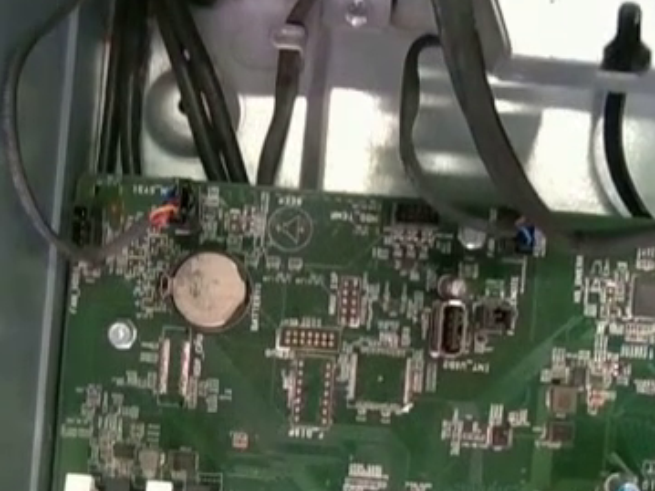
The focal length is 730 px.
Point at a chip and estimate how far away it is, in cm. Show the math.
Location: (652, 292)
Edge pixels: (652, 274), (652, 320)
Size in pixels = 320 - 274 = 46 px
Physical size ≈ 1.3 cm
Distance = focal length · physical size / size in pixels = 730 · 1.3 / 46 = 20.6 cm
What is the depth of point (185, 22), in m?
0.206
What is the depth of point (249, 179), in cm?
21.4
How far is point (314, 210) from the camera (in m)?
0.201
